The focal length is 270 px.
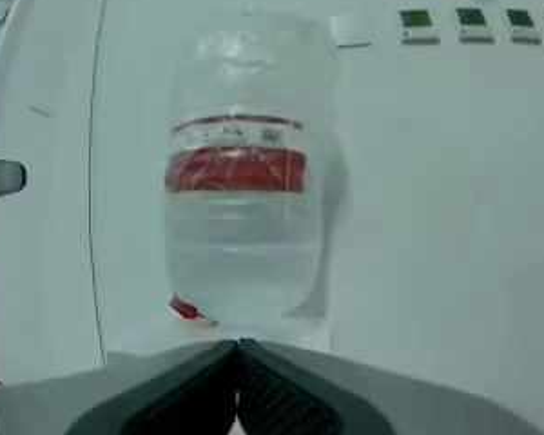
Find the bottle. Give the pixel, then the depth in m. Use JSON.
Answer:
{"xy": [243, 176], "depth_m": 0.340}

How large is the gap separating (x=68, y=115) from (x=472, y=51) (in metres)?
1.212

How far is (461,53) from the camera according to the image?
0.515 meters

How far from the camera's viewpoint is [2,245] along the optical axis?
2.042 feet

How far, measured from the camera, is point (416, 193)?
20.71 inches

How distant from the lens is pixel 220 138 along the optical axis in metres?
0.341

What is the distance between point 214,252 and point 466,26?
2.519ft

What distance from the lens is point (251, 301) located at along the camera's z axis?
1.142 ft

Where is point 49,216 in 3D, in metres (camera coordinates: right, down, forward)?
(-0.745, 0.006, 0.746)

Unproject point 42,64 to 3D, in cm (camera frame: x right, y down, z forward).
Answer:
(-82.6, -55.9, 70.2)

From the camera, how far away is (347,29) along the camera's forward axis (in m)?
0.572

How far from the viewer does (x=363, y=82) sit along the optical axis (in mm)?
559

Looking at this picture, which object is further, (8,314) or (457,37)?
(8,314)

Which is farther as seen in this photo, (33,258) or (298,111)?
(33,258)

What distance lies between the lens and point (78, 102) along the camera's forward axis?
0.750m

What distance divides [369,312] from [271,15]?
0.552 metres

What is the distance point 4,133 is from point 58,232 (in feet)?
1.264

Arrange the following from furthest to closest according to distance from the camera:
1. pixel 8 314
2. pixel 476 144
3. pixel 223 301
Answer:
pixel 8 314 → pixel 476 144 → pixel 223 301
